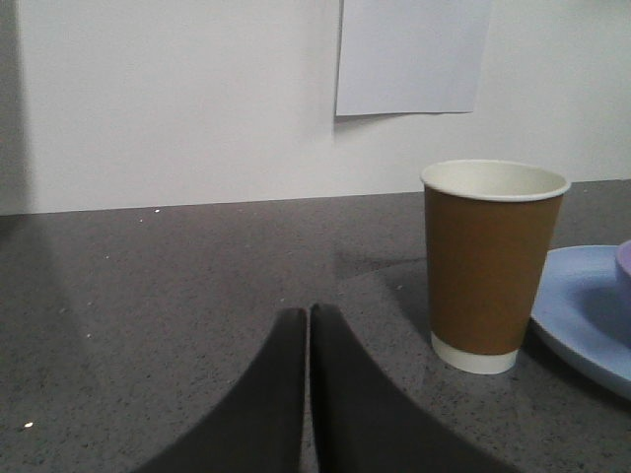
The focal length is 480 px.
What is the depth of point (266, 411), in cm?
7.2
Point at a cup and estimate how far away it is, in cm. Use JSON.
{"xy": [490, 267], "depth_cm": 28.9}
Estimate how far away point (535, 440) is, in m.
0.265
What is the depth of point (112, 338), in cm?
35.1
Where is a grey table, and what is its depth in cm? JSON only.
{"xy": [149, 297], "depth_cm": 40.4}
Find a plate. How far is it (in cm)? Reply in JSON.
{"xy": [582, 315], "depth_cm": 36.5}
